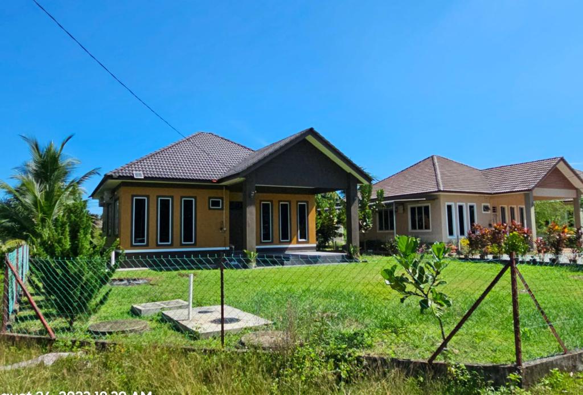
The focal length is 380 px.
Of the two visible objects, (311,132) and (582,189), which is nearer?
(311,132)

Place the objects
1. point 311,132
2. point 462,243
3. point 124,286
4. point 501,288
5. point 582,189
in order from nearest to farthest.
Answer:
1. point 501,288
2. point 124,286
3. point 311,132
4. point 462,243
5. point 582,189

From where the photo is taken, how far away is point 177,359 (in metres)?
4.34

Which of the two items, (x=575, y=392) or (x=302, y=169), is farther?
(x=302, y=169)

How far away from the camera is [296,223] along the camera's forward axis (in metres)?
19.6

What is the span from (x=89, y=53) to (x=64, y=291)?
25.1 feet

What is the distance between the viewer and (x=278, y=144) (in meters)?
17.5

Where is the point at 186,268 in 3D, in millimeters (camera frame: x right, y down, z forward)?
(-3875, 2636, 14125)

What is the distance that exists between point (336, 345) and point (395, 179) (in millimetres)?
23431

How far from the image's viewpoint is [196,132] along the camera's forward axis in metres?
20.5

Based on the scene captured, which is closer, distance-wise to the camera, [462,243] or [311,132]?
[311,132]

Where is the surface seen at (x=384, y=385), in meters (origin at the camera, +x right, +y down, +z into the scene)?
(0.89, 1.81, 3.70)

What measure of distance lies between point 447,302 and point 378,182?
79.7 feet

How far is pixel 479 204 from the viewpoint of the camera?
22656mm

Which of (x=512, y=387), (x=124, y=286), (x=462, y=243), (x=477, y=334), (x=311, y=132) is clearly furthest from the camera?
(x=462, y=243)

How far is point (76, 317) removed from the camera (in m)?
6.11

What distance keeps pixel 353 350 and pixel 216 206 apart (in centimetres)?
1385

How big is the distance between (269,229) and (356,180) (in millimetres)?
4935

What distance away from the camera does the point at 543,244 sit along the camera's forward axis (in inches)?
650

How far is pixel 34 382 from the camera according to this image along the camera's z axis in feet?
13.1

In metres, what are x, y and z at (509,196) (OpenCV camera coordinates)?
(13.26, -0.05, 23.31)

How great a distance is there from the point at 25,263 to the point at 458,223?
1983cm

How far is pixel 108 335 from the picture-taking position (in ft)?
18.0
